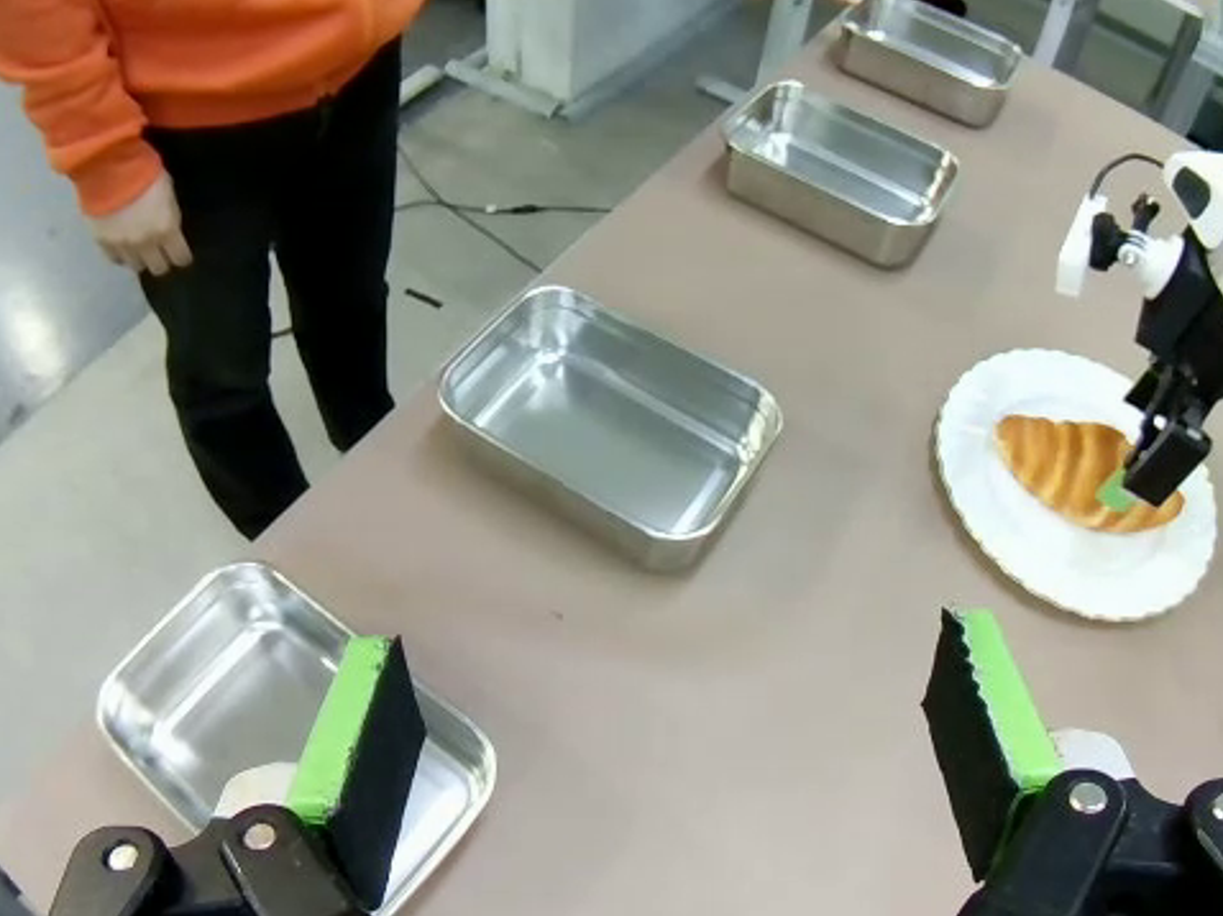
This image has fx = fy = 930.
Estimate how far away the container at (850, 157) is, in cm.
78.5
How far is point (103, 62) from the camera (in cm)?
57.0
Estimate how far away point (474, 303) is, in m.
1.86
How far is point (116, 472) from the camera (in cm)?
154.1
